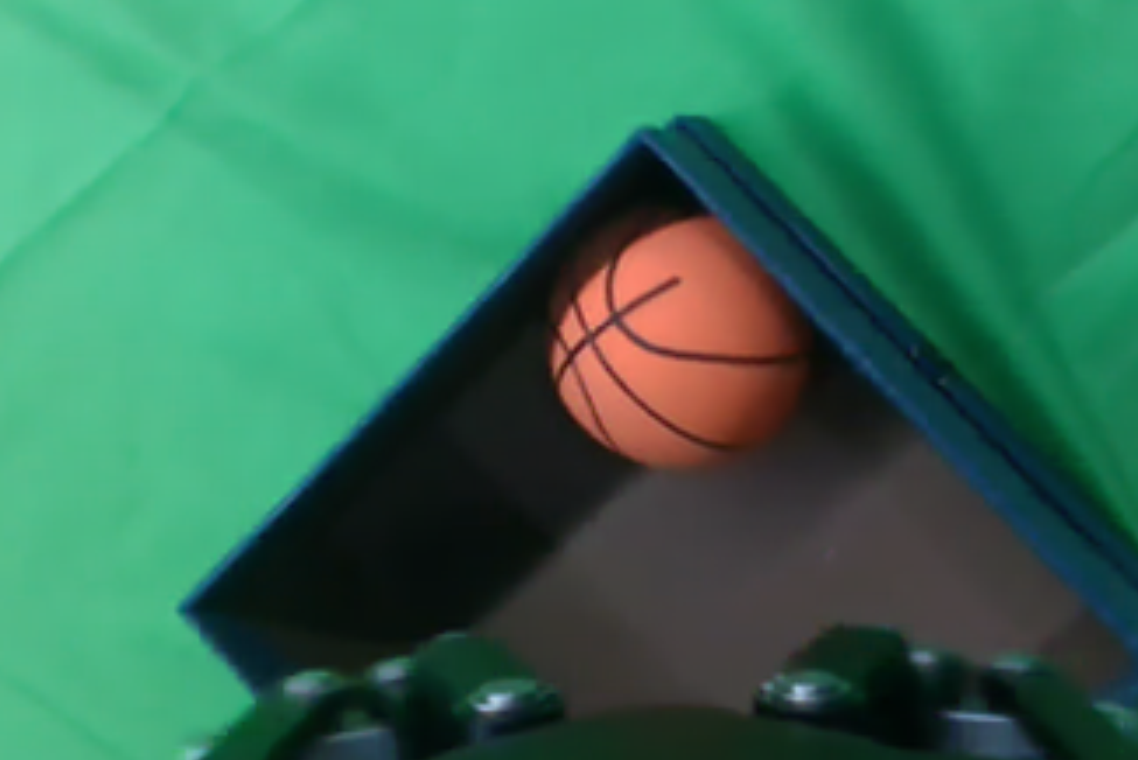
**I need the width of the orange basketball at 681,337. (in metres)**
0.052 m

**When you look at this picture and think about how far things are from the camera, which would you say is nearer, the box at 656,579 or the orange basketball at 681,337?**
the orange basketball

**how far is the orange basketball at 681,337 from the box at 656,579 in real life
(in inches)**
3.6 in

